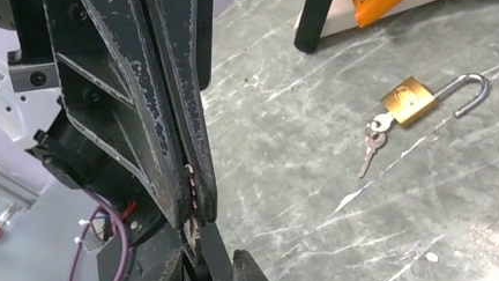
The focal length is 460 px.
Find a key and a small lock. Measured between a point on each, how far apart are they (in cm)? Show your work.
Key: pixel (375, 138), depth ≈ 37.4 cm
Small lock: pixel (409, 101), depth ≈ 36.0 cm
Offset across the image ≈ 3.6 cm
Depth offset = 37.4 - 36.0 = 1.4 cm
Total distance = √(offset across the image² + depth offset²) = √(3.6² + 1.4²) = 3.9 cm
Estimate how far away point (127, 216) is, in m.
0.56
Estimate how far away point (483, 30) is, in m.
0.36
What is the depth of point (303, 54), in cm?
51.4
